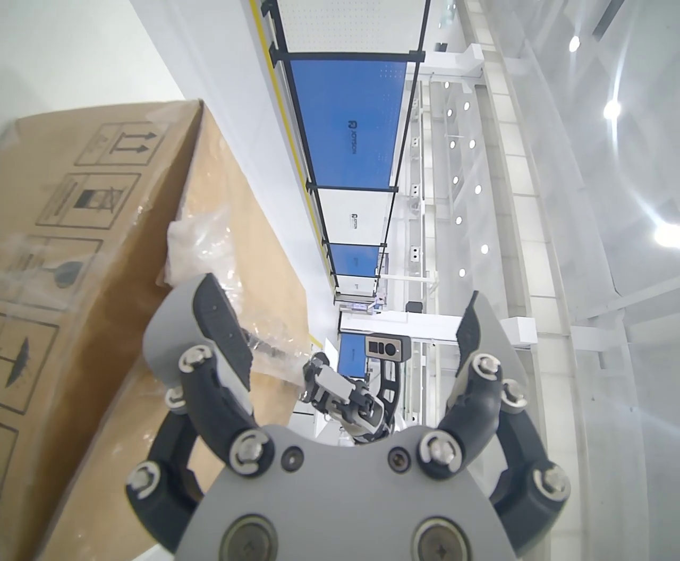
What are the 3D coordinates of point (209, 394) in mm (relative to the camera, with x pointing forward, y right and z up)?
(68, -38, -32)

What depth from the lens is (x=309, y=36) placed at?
1743 mm

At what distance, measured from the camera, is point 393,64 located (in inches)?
73.54

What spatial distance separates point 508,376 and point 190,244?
0.462 feet

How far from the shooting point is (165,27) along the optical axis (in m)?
0.907

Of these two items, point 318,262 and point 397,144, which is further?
point 318,262

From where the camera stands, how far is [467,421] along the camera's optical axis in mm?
65

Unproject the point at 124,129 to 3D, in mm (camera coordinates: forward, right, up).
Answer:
(131, -123, 83)

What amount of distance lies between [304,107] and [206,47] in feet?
4.009

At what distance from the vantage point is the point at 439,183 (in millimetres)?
7666

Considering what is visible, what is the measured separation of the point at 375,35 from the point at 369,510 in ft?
7.995

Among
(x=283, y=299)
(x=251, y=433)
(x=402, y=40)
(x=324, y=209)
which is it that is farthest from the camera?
(x=324, y=209)

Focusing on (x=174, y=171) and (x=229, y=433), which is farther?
(x=174, y=171)

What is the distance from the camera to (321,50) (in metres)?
1.826

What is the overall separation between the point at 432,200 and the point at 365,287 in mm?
3671

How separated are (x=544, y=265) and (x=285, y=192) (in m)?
5.054

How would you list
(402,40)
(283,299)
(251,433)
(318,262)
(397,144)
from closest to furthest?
(251,433) → (283,299) → (402,40) → (397,144) → (318,262)

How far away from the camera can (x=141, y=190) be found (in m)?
0.114

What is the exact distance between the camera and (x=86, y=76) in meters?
0.200

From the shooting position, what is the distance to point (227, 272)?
0.138m

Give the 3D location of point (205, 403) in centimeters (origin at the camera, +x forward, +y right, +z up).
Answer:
(6.7, -3.8, -3.3)

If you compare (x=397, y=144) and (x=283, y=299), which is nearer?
(x=283, y=299)

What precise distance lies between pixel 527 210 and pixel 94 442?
6.515 metres
